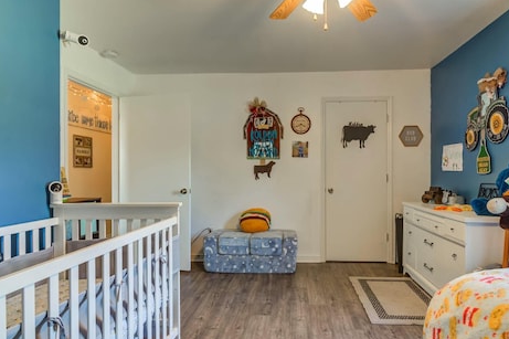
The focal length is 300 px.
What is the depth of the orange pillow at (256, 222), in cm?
349.4
